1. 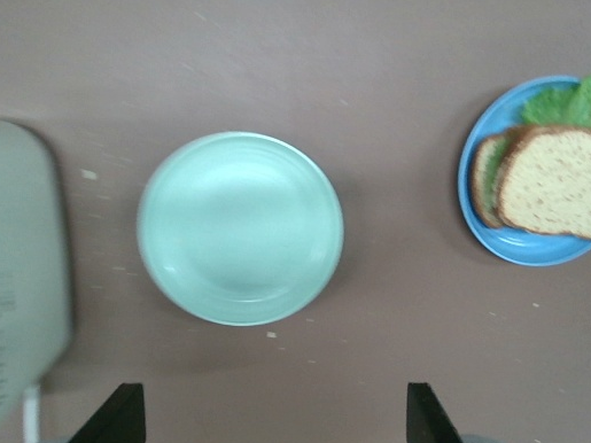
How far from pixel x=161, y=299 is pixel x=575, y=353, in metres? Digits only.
0.504
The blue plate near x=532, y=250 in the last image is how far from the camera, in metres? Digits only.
0.492
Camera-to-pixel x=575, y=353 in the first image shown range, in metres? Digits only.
0.541
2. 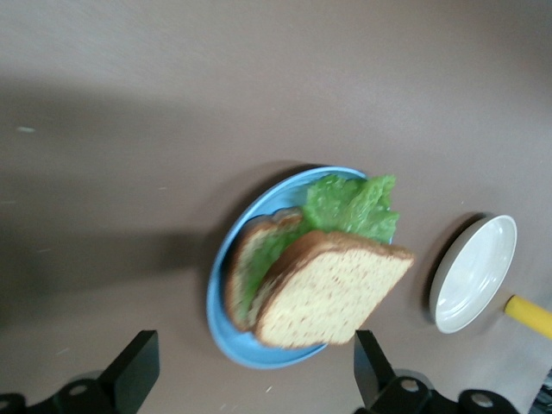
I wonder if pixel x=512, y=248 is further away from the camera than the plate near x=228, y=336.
yes
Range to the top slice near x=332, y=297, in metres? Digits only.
0.278
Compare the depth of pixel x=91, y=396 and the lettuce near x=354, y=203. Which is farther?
lettuce near x=354, y=203
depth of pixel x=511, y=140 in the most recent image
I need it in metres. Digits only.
0.470
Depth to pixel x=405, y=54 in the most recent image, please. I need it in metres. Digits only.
0.308
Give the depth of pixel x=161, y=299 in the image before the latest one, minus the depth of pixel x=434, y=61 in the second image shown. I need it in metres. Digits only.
0.151
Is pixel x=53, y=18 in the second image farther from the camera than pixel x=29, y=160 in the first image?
no
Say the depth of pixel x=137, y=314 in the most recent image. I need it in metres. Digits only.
0.253
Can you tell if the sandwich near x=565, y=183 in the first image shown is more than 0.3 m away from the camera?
yes
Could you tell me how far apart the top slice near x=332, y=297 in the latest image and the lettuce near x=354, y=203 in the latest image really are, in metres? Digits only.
0.083
